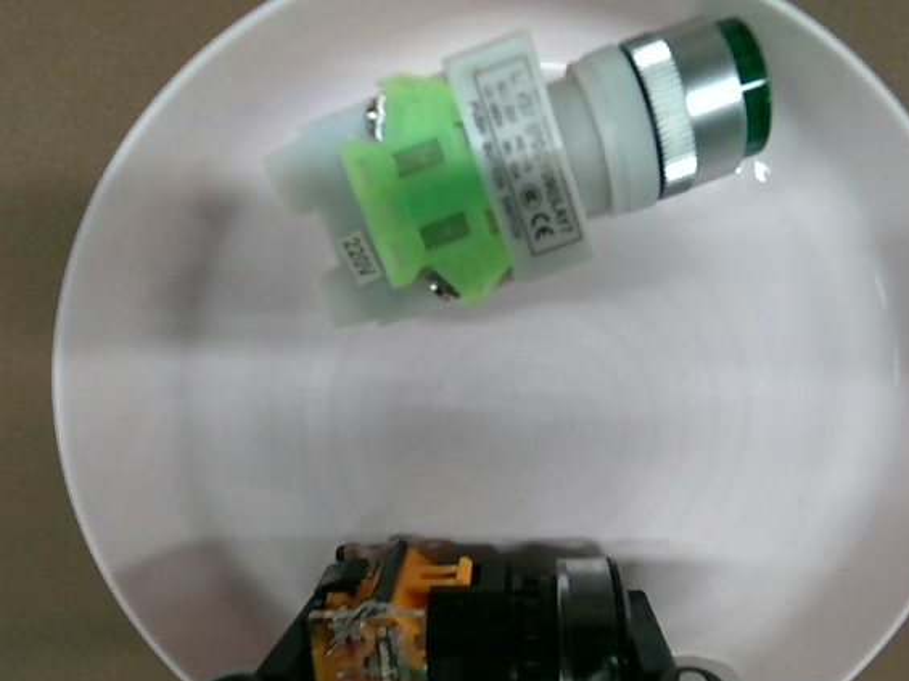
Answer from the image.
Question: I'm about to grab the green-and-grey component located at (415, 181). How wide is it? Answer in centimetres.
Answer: 1.9 centimeters

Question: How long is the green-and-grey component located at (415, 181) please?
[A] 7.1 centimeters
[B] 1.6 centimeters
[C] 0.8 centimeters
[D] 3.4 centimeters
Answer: D

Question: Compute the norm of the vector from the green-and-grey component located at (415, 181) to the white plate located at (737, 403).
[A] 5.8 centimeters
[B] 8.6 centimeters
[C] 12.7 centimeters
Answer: B

